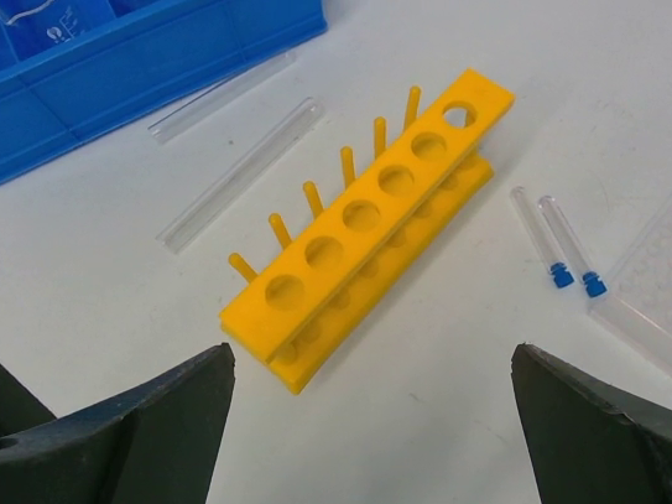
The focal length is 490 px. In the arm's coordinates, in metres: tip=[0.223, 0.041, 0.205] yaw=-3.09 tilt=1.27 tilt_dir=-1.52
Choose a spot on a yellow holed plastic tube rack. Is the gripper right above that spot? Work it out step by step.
Yellow holed plastic tube rack: at (297, 308)
Going straight down, the gripper lands at: (379, 430)
Offset right in the image ~ -0.043 m
Offset up in the image ~ 0.056 m
Image right, in the arm's axes = (cos(yaw), sin(yaw)) = (cos(-3.09), sin(-3.09)) = (-0.999, -0.052)
Image up, in the arm's axes = (-sin(yaw), cos(yaw)) = (0.052, -0.999)
Move = offset right * image right + offset up * image up = -0.043 * (-0.999, -0.052) + 0.056 * (0.052, -0.999) = (0.046, -0.054) m
Goal = tip + move = (0.223, 0.041) + (0.046, -0.054) = (0.269, -0.013) m
Distance to move = sqrt(0.046**2 + (-0.054)**2) = 0.071 m
Lined up (within 0.02 m)? 0.071 >= 0.02, so no
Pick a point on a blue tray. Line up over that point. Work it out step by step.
Blue tray: at (43, 104)
Going straight down, the gripper lands at: (379, 430)
Offset right in the image ~ -0.260 m
Offset up in the image ~ 0.244 m
Image right, in the arm's axes = (cos(yaw), sin(yaw)) = (cos(-3.09), sin(-3.09)) = (-0.999, -0.052)
Image up, in the arm's axes = (-sin(yaw), cos(yaw)) = (0.052, -0.999)
Move = offset right * image right + offset up * image up = -0.260 * (-0.999, -0.052) + 0.244 * (0.052, -0.999) = (0.272, -0.230) m
Goal = tip + move = (0.223, 0.041) + (0.272, -0.230) = (0.495, -0.189) m
Distance to move = sqrt(0.272**2 + (-0.230)**2) = 0.356 m
Lined up before moving (within 0.02 m)? 0.356 >= 0.02, so no
